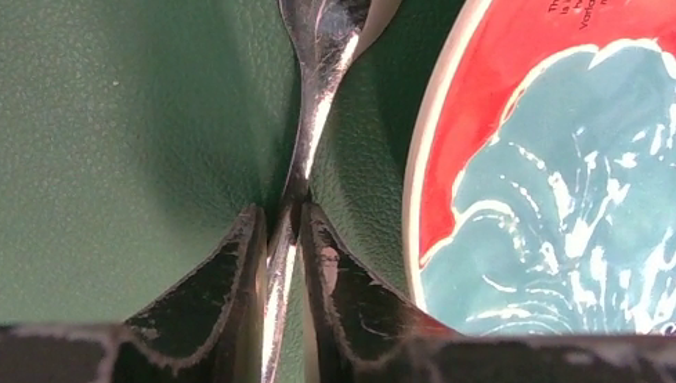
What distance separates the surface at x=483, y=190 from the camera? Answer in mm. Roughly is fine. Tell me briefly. Looks like 130 mm.
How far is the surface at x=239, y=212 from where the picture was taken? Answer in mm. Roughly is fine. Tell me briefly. The camera is 149 mm from the surface at x=239, y=212.
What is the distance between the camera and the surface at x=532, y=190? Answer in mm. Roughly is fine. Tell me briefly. It's roughly 138 mm from the lens.
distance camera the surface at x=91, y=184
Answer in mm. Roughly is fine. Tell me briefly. About 139 mm.
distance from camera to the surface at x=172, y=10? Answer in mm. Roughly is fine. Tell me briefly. Approximately 119 mm.
